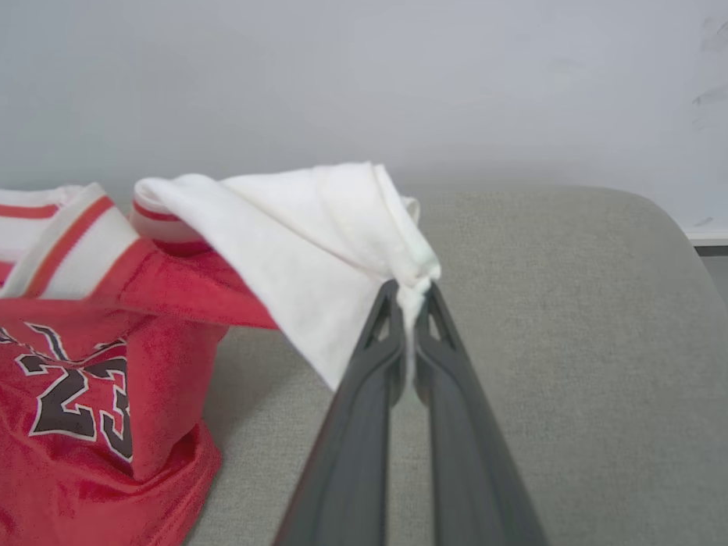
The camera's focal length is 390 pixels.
(1) Estimate how far from the lens pixel x=679, y=189 is. Answer in centimetres. Use a full sentence.
Solution: The scene depth at pixel x=679, y=189 is 57.0 cm.
(2) Determine whether pixel x=451, y=272 is positioned at a distance of less than 14 cm from the camera. Yes or no?
Solution: No.
(3) Taking pixel x=326, y=16 as the closer one, how much farther is pixel x=320, y=86 (centimetres)? Use a full sentence.
Solution: From the viewpoint, pixel x=320, y=86 is farther than pixel x=326, y=16 by approximately 6.4 cm.
(4) how far away is pixel x=528, y=91 from the camera in this shot
Answer in centimetres. Use a full sentence.
Solution: Pixel x=528, y=91 has a depth from the camera of 45.9 cm.
(5) Which one is closer up, pixel x=621, y=140 or pixel x=252, y=351? Use a full sentence.
Solution: Of pixel x=621, y=140 and pixel x=252, y=351, the camera is closer to pixel x=252, y=351.
